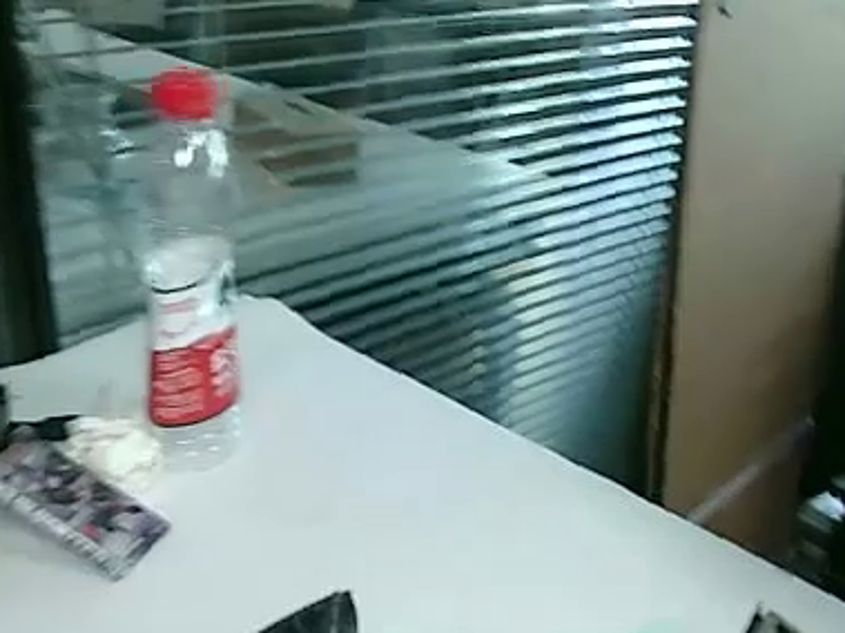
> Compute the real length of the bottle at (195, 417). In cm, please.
~21.7 cm
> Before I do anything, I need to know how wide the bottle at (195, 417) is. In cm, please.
~5.0 cm
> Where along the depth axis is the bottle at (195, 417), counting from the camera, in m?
~0.576 m
